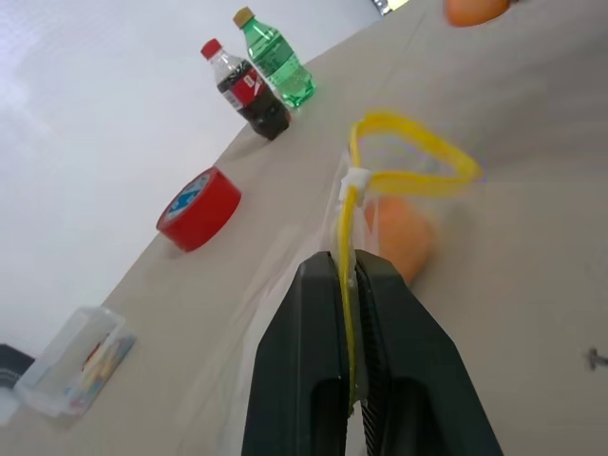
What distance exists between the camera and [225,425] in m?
0.208

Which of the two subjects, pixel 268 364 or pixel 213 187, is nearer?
pixel 268 364

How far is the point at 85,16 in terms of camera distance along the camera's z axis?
27.77 inches

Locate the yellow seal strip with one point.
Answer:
(413,183)

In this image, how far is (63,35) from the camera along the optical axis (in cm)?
68.4

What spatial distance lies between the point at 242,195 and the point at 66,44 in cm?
52.2

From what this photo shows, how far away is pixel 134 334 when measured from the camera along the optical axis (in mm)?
388

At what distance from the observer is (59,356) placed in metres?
0.400

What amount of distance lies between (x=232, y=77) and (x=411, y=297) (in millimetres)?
485

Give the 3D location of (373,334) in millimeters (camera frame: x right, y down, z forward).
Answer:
(12, 19, 66)

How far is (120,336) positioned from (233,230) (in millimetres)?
158

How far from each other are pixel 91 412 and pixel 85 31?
0.704 metres

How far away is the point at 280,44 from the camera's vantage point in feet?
1.734

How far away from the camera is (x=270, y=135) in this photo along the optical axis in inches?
21.25

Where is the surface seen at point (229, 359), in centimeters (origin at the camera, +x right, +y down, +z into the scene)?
(-5.0, 8.7, 25.0)

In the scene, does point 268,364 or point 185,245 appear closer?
point 268,364

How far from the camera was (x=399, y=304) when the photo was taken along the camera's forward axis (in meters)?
0.071

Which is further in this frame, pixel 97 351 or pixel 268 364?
pixel 97 351
